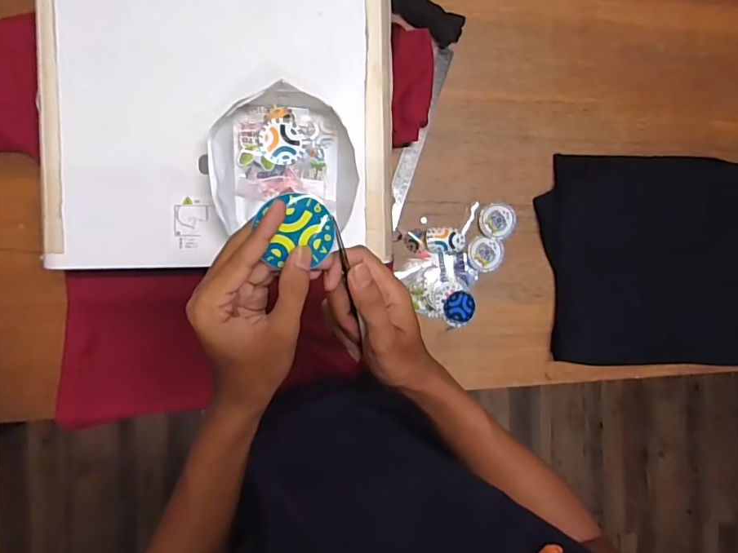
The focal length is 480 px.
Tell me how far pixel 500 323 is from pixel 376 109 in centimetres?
39.8

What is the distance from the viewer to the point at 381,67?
1.950 feet

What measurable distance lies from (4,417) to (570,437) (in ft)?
5.20

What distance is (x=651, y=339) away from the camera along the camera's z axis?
0.85 meters

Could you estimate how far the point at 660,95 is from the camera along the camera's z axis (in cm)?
79.8

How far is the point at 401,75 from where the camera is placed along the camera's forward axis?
0.74 metres

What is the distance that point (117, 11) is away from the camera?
1.831 feet

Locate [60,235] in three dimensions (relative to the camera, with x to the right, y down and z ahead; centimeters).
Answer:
(-35.3, -4.7, 55.9)

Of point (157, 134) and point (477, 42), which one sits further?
point (477, 42)

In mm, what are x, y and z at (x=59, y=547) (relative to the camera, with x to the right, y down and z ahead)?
(-918, 806, 1450)

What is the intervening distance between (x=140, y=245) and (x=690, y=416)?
190.7 cm

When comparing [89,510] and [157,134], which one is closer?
[157,134]

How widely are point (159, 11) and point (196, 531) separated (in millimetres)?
551

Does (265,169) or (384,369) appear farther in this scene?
(265,169)

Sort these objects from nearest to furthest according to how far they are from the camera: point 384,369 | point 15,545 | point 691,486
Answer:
point 384,369
point 15,545
point 691,486

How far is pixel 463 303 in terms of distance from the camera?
77.1 centimetres

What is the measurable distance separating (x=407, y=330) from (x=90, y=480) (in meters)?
1.50

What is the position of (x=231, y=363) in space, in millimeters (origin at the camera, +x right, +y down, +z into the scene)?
(-97, 62, 342)

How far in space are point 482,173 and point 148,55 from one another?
0.50 metres

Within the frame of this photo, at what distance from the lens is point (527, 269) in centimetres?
78.9

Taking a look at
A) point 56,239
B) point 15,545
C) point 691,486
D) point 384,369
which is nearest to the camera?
point 384,369

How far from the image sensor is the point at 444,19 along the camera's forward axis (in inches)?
29.63

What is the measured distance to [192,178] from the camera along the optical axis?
566mm
